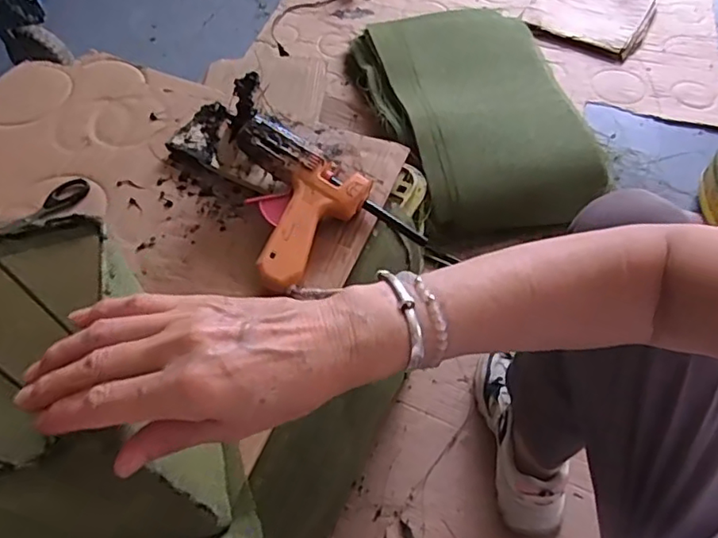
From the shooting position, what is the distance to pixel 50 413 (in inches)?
11.31

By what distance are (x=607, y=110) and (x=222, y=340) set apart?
3.821 feet

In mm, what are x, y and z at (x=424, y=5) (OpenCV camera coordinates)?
(174, -692, 1473)

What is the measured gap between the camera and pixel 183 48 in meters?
1.447

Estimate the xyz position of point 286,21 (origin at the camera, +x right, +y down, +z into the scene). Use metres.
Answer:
(-0.183, -0.627, 1.449)

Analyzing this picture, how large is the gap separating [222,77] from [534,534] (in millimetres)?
1097

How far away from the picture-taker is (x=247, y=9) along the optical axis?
148.2 centimetres

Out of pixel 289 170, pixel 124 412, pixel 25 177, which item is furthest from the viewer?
pixel 25 177

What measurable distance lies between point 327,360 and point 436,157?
0.798 m

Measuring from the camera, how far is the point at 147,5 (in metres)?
1.501

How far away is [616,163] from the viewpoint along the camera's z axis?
1.105m

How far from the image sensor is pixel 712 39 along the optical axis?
1.320 m

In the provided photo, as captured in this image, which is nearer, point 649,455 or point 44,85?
point 649,455

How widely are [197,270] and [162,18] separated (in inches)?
43.49

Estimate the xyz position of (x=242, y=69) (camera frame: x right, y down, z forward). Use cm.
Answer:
(-26.2, -45.5, 131.4)

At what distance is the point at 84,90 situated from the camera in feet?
2.578

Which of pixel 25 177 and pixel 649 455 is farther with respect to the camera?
pixel 25 177

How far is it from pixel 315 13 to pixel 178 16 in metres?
0.347

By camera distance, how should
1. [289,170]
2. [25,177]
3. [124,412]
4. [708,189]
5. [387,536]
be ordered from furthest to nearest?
[708,189] → [387,536] → [25,177] → [289,170] → [124,412]

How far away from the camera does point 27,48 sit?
122.3 cm

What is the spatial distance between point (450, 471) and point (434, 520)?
6.7 cm

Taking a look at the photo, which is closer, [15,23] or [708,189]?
[708,189]

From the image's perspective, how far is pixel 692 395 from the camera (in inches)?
16.62
